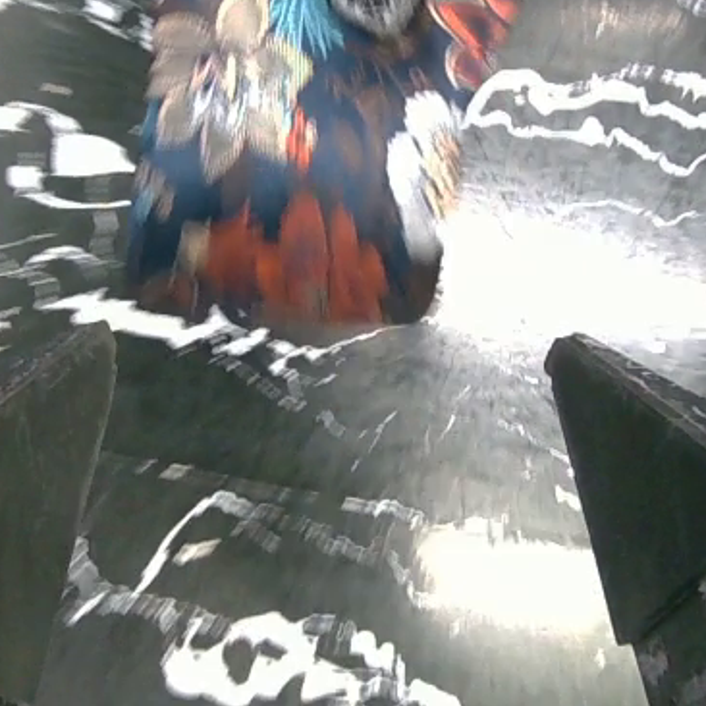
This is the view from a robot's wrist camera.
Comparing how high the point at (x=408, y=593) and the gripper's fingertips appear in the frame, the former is lower.
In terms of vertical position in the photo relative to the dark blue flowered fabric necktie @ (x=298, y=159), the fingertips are further down.
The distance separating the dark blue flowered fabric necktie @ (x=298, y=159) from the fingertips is 4 centimetres.
